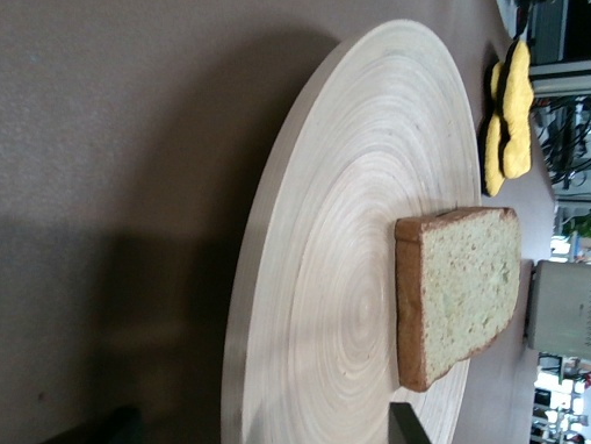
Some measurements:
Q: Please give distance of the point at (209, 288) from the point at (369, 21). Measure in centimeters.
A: 19.1 centimeters
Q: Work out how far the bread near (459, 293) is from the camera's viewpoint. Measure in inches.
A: 12.3 inches
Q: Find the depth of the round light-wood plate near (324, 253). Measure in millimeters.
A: 209 millimeters
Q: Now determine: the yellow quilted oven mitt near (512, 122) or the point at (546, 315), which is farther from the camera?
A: The point at (546, 315)
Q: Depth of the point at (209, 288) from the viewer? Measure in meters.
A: 0.165 meters
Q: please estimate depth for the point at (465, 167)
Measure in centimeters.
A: 34.4 centimeters
